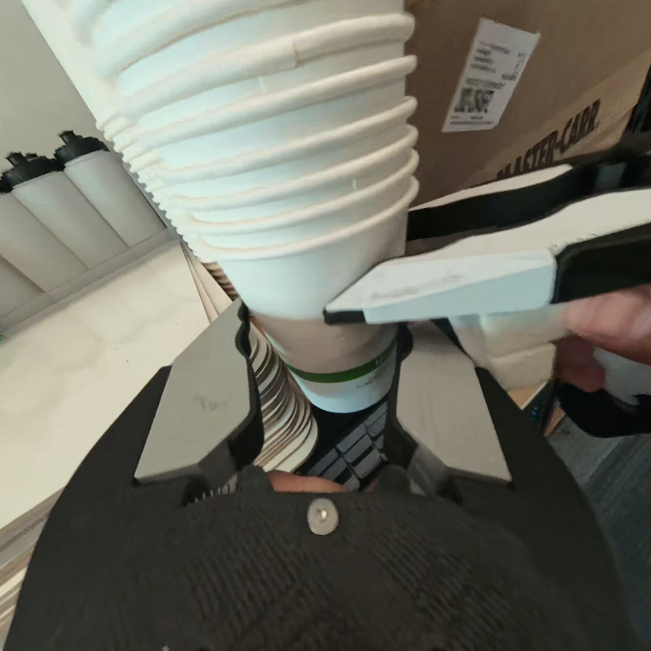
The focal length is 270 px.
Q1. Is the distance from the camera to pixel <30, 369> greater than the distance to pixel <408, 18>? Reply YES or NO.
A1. YES

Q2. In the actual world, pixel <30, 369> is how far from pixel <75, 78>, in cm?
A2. 21.2

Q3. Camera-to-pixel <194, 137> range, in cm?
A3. 6.6

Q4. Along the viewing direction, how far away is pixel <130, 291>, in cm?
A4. 26.9

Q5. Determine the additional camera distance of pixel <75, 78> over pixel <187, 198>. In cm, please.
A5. 10.4

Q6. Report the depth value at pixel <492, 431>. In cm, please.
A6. 6.9

